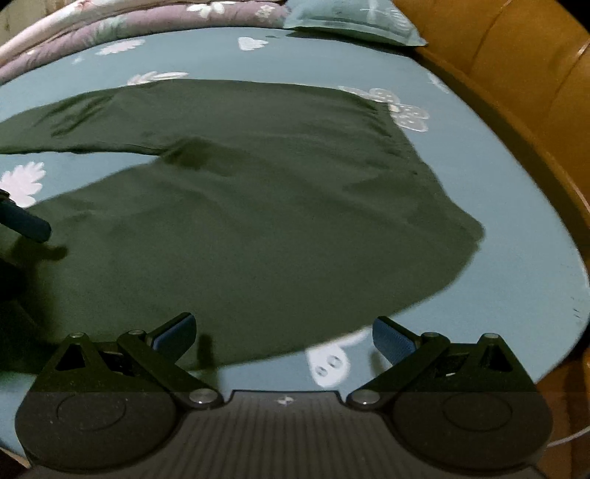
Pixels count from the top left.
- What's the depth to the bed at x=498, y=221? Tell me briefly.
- The bed at x=498, y=221 sits about 26.4 centimetres away.
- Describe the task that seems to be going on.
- A piece of clothing seems to be being spread out or folded on a bed.
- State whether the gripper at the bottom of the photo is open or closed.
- The gripper is open, with its two fingers spread apart.
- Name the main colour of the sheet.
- The sheet is light blue.
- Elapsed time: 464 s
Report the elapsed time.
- The elapsed time is 464 s.
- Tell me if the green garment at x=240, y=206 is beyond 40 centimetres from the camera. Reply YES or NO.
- NO
